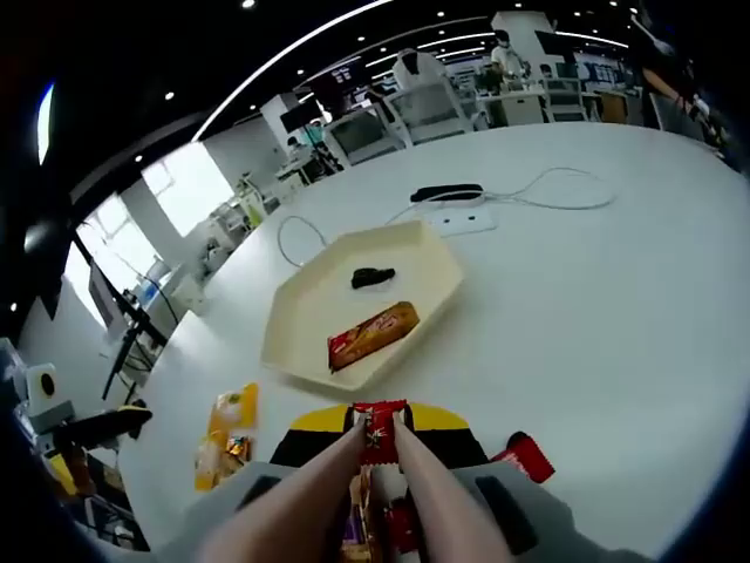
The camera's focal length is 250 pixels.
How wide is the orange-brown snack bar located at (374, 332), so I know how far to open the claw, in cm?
2.7 centimeters
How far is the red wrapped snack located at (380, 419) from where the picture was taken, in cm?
9.9 centimeters
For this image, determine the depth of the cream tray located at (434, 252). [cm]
23.3 centimeters
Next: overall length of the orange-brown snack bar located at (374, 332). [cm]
8.2 centimeters
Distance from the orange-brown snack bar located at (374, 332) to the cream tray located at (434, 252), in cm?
9.7 centimeters
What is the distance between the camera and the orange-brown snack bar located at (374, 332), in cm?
19.6 centimeters
